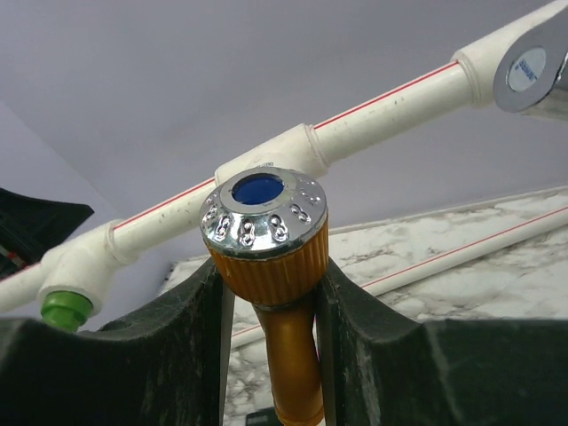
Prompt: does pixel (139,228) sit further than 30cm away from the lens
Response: No.

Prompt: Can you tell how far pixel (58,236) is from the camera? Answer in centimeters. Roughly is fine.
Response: 35cm.

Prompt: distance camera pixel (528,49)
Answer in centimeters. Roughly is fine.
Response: 13cm.

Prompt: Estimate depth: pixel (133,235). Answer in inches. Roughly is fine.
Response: 9in.

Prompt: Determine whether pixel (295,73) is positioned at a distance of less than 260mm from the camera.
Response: No.

